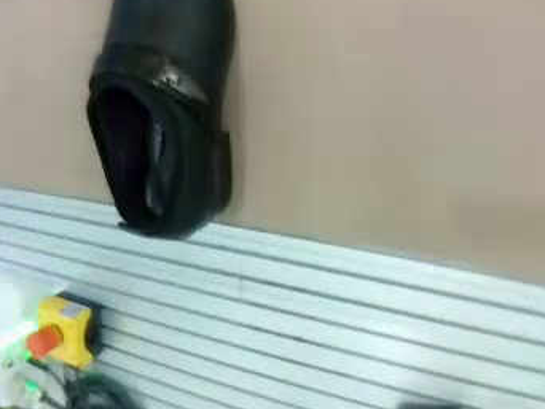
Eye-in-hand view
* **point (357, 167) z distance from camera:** 42.5 cm
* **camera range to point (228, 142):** 45.1 cm
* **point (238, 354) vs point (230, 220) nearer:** Point (230, 220)
